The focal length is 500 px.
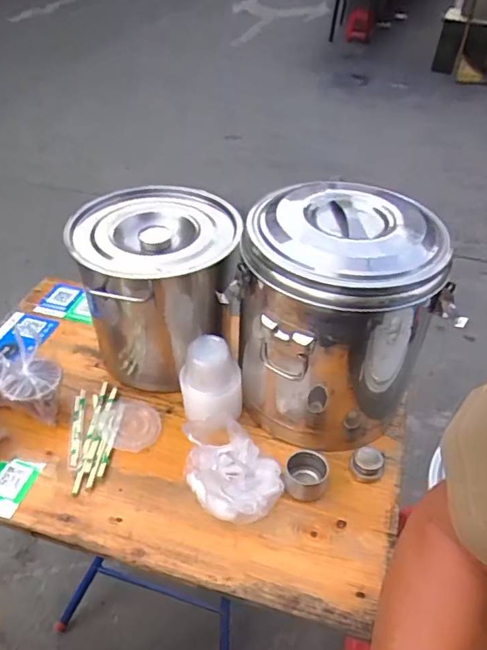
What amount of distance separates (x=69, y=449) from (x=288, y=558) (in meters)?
0.43

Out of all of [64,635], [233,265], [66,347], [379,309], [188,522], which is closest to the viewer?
[379,309]

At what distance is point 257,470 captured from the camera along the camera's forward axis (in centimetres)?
85.7

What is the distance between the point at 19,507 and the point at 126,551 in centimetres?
20.7

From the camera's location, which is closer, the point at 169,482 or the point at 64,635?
the point at 169,482

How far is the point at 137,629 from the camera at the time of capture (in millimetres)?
1321

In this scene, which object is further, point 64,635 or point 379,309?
point 64,635

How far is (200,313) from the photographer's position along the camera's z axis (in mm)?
973

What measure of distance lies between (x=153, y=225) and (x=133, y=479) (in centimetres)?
47.2

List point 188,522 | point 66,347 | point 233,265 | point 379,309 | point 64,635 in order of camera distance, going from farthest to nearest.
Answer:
point 64,635 → point 66,347 → point 233,265 → point 188,522 → point 379,309

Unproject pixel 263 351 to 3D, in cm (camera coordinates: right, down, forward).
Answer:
(3.2, 4.4, 82.6)

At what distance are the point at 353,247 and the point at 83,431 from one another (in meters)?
0.59

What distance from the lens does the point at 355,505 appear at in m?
0.84

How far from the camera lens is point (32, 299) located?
1.25 meters

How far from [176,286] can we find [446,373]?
1720 mm

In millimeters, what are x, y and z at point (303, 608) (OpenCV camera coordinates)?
(88, 413, 702)

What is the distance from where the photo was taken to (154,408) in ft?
3.25

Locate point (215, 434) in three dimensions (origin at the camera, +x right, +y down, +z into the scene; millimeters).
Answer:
(-53, 203, 909)

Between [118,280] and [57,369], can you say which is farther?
[57,369]

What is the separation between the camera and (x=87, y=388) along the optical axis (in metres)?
1.02

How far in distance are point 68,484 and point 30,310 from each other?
53.4 cm

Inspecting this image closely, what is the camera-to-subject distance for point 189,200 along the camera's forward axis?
101.3 centimetres

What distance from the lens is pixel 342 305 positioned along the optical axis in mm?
707
